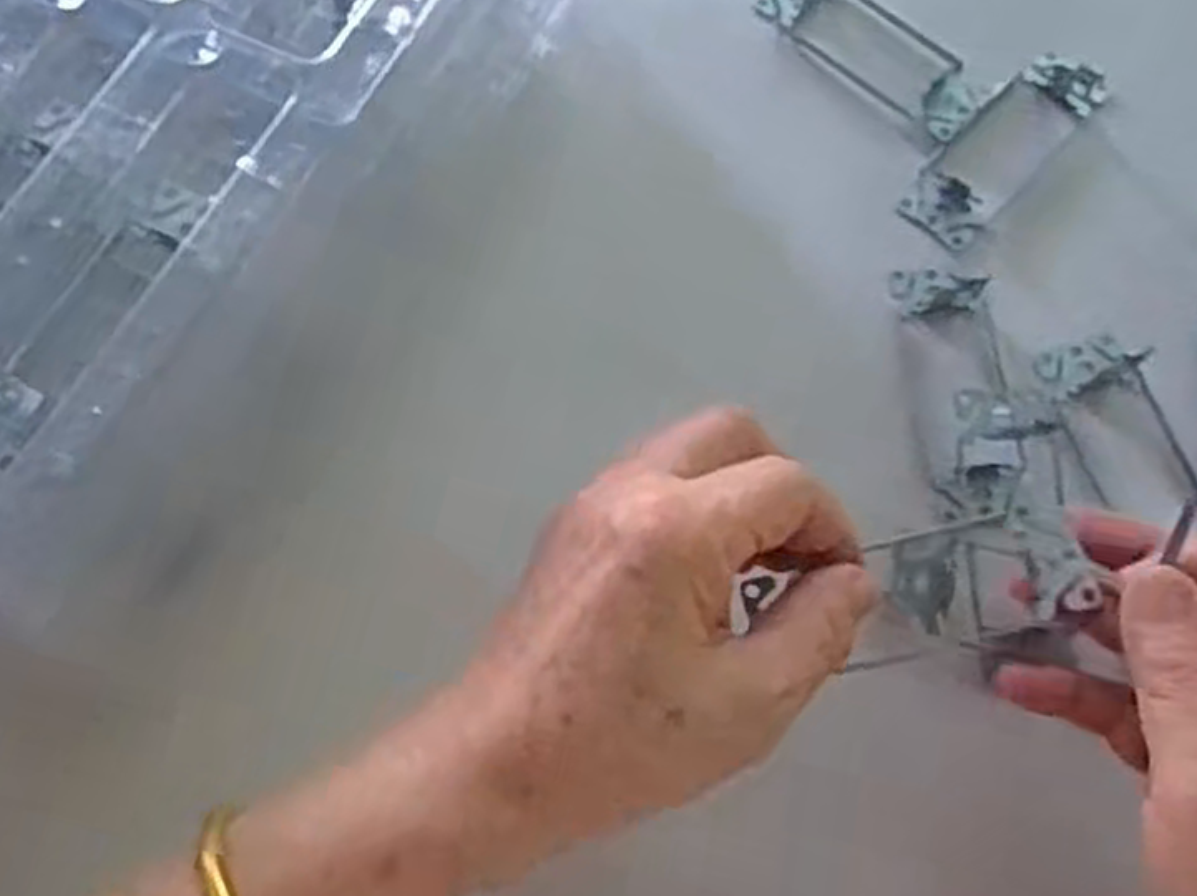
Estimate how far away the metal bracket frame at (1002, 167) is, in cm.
50.6
